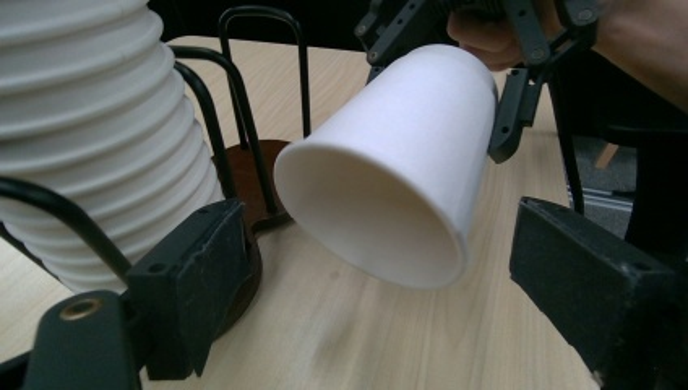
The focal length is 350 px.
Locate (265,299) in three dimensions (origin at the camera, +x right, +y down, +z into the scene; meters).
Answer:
(-0.049, 0.065, 0.219)

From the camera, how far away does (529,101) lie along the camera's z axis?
15.8 centimetres

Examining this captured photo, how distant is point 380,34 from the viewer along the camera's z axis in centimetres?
20.7

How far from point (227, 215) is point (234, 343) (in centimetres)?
14.1

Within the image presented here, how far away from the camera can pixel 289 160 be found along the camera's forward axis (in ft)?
0.421

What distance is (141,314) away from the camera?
65 millimetres

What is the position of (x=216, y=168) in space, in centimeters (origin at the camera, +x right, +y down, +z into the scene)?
(-7.0, -1.5, 19.2)

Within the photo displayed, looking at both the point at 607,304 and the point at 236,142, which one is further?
the point at 236,142

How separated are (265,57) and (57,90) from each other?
0.443 m

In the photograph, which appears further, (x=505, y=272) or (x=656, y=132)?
(x=656, y=132)

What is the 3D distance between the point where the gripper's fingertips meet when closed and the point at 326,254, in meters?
0.137

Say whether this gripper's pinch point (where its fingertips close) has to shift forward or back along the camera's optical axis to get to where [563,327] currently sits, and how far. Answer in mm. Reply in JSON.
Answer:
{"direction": "back", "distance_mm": 48}

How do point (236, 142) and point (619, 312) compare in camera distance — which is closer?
point (619, 312)

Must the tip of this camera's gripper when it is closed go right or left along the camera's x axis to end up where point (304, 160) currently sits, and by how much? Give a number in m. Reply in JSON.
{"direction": "left", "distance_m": 0.024}

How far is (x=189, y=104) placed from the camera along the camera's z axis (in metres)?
0.162

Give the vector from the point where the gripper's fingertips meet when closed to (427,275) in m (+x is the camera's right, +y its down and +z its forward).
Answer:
(0.023, 0.024, 0.025)

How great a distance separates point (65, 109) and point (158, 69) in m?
0.035

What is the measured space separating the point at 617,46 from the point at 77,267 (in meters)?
0.323

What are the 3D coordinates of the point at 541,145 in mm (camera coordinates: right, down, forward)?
(192, -49, 342)

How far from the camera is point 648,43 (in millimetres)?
216

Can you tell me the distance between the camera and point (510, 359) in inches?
7.43

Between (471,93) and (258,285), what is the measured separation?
165 millimetres

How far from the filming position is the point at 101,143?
119 mm

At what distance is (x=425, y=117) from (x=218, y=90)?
385 millimetres

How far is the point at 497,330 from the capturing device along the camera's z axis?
0.660 ft

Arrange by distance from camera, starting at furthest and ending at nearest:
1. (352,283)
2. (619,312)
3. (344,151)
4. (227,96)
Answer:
(227,96)
(352,283)
(344,151)
(619,312)

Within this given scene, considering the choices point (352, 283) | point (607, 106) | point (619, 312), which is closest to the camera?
point (619, 312)
